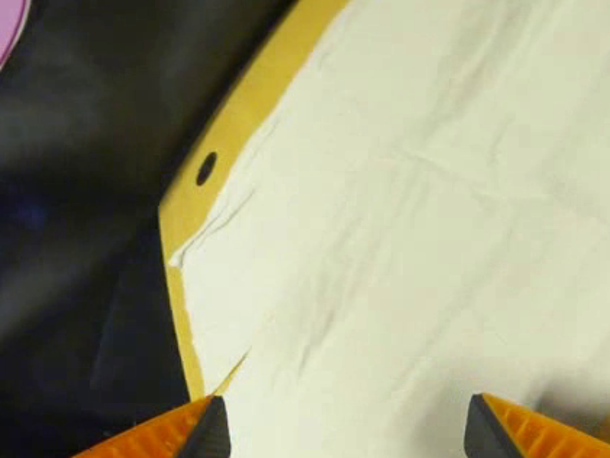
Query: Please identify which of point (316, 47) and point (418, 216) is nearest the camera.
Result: Point (418, 216).
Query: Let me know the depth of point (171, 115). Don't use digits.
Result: Six hundred ninety millimetres.
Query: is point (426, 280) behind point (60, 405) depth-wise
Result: No.
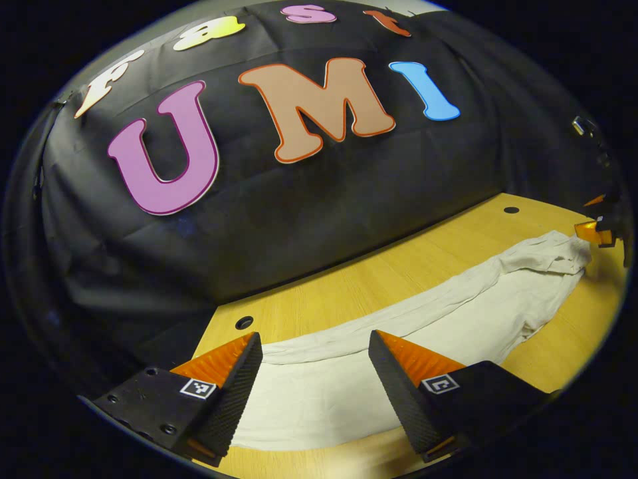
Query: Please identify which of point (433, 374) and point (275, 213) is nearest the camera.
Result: Point (433, 374).
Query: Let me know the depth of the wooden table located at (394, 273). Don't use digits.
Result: Four hundred forty-five millimetres.
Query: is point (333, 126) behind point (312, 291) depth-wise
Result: No.
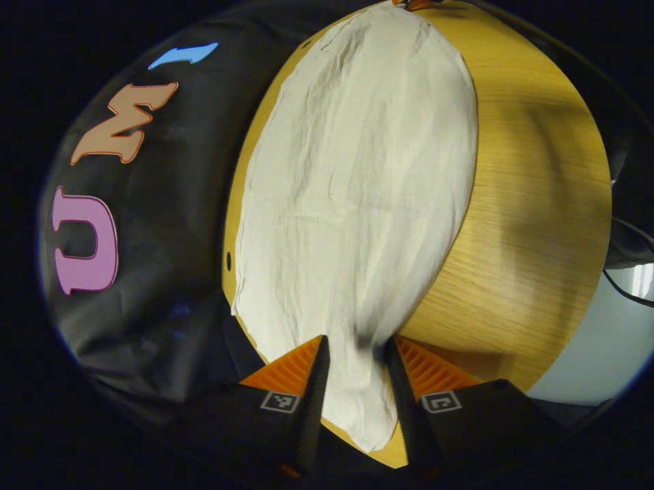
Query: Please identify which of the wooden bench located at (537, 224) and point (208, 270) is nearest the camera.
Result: The wooden bench located at (537, 224).
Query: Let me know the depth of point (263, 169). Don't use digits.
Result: Three hundred forty-three millimetres.
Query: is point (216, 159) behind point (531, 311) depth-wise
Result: Yes.
